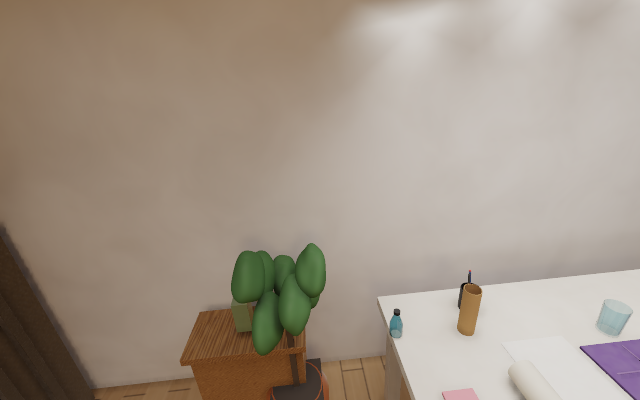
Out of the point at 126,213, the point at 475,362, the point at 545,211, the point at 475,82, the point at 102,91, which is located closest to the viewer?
the point at 475,362

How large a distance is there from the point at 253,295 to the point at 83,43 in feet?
3.899

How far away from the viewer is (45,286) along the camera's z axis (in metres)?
1.526

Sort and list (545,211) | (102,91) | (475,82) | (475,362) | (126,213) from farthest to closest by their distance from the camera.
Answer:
(545,211) > (126,213) > (475,82) > (102,91) > (475,362)

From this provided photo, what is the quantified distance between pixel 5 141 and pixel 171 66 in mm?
813

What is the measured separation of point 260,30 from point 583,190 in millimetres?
1848

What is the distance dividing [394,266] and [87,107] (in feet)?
5.534

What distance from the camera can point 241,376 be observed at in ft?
4.731

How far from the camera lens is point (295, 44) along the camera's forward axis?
117.1 cm

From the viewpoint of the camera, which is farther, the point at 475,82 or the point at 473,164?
the point at 473,164

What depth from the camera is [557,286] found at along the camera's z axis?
142.3 centimetres

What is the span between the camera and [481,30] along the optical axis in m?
1.205

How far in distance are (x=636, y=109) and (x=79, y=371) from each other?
11.030 ft

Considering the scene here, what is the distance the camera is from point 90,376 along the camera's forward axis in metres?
1.808

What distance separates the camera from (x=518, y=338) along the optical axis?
45.92 inches

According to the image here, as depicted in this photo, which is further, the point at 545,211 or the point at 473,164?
the point at 545,211

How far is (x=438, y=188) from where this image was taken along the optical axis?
58.29 inches

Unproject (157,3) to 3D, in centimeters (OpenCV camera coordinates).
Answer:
(-62.1, -75.1, 108.2)

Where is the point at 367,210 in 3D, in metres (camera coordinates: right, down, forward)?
(0.252, 0.056, 1.498)

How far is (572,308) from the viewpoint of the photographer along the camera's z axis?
1291 millimetres

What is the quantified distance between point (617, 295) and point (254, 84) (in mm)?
1948

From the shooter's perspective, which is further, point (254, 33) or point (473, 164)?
point (473, 164)

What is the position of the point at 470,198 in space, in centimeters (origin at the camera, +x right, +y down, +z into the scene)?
(80.8, -0.8, 151.9)
